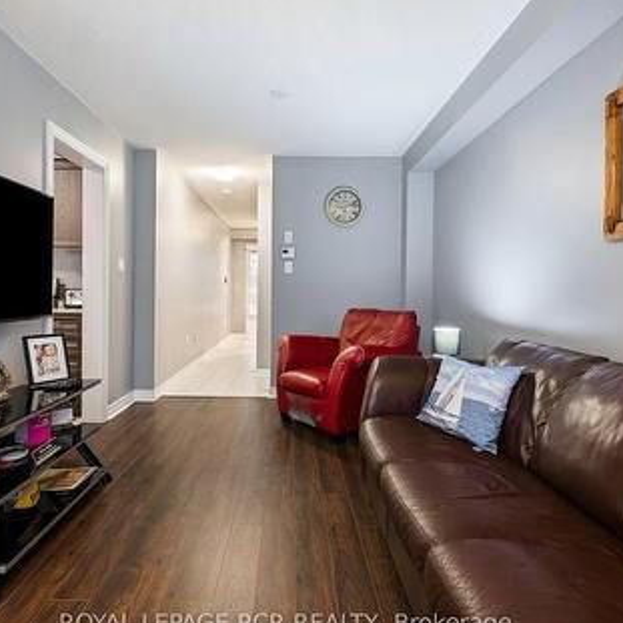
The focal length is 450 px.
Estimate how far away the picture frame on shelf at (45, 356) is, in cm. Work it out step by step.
Edges: (46, 334), (45, 384)
True size ≈ 27.4 cm
Size in the image = √((46 - 45)² + (384 - 334)²) = 50 px
Distance from the camera = focal length · true size / size in the image = 450 · 27.4 / 50 = 246.6 cm
